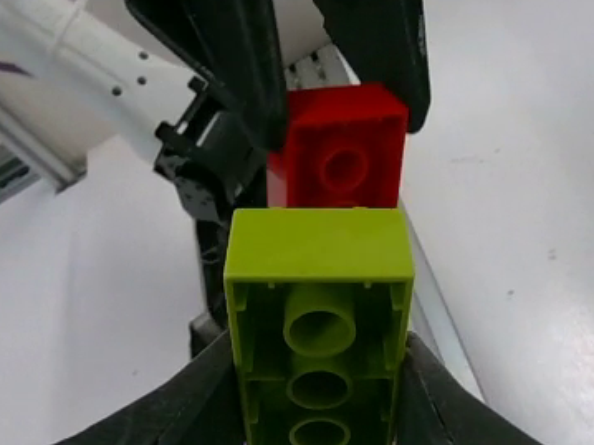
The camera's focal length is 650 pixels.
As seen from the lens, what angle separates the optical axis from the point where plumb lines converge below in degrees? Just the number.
49
